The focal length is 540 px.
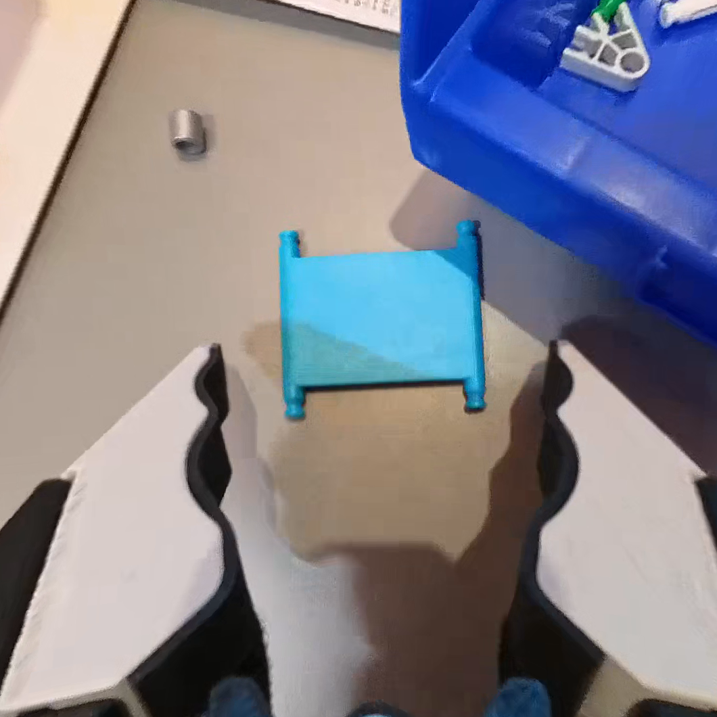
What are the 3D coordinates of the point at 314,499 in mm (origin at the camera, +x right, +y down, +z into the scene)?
(-12, 43, 160)

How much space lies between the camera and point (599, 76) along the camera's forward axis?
6.32 inches

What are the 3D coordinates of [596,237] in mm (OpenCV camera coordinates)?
(52, -26, 118)

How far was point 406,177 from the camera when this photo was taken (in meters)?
0.17

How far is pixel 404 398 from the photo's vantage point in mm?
162

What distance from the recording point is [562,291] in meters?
0.16

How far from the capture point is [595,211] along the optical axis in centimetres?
11.0

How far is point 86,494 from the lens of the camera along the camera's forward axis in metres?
0.09

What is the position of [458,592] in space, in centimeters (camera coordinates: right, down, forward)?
(3.0, 6.9, 15.2)

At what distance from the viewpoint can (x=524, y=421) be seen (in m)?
0.16

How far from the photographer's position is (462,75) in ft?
0.38

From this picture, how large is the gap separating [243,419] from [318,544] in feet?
0.14

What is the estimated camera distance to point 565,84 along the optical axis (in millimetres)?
165

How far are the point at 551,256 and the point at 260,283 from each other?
8.9 centimetres

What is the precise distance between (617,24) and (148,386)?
17.6 centimetres
